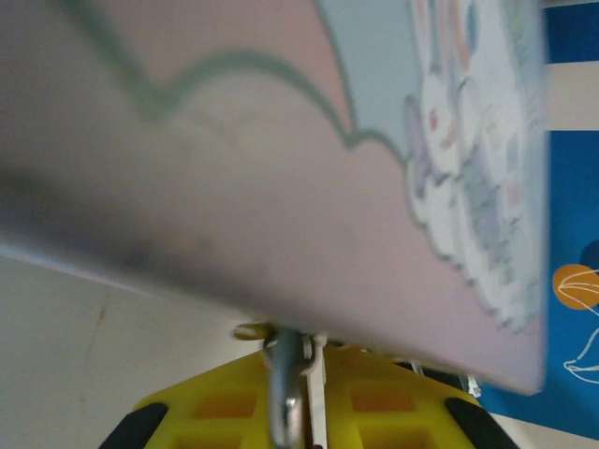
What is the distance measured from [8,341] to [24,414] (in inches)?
0.77

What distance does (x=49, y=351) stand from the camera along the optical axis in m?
0.091

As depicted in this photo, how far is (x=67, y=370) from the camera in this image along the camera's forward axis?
0.096 meters

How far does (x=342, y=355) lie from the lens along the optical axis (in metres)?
0.082

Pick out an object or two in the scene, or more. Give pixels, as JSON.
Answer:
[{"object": "pastel cartoon box", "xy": [374, 216]}]

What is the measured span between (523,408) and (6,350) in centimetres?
59.2

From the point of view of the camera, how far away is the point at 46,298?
89 mm

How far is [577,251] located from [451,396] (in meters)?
0.570

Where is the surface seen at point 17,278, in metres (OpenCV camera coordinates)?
(-0.064, 0.013, 0.083)

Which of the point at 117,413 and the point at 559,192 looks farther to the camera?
the point at 559,192

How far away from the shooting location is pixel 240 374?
74 millimetres

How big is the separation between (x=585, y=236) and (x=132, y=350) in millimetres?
597

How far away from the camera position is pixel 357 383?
70 mm

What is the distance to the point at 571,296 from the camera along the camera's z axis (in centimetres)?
49.8

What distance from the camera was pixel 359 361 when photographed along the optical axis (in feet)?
0.253

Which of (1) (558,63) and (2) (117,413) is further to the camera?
(1) (558,63)

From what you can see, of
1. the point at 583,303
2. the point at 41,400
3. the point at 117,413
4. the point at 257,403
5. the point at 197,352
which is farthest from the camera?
the point at 583,303

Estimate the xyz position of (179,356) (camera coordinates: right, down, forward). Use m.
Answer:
(-0.046, 0.051, 0.138)
